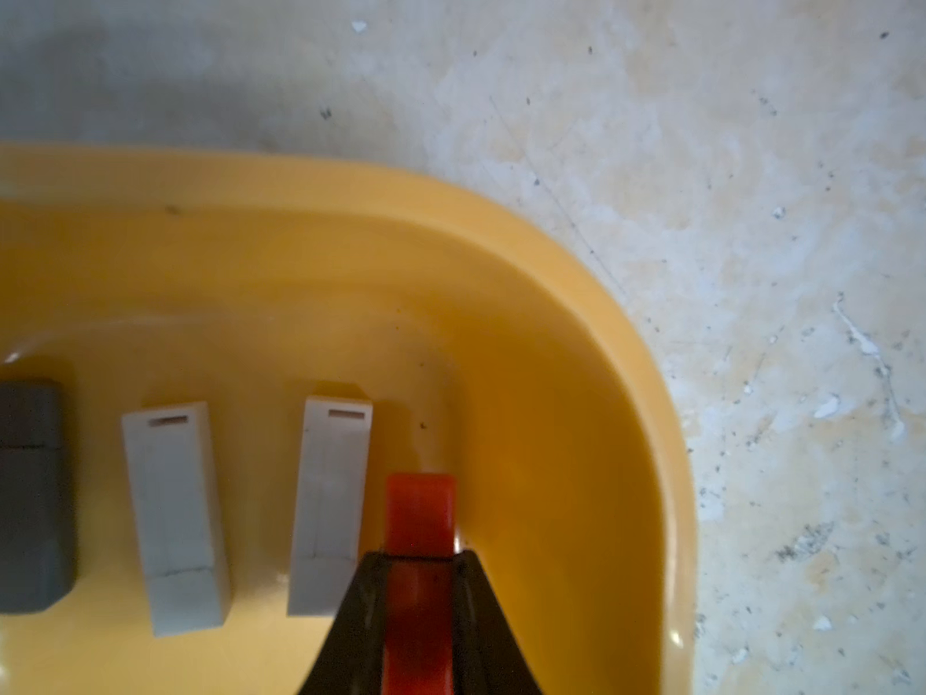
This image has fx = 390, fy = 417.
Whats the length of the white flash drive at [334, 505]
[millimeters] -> about 54 millimeters
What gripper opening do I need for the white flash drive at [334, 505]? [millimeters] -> about 18 millimeters
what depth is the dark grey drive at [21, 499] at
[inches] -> about 3.7 inches
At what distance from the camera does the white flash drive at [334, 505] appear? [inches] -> about 4.1 inches
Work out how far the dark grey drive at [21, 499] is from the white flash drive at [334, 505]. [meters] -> about 0.075 meters
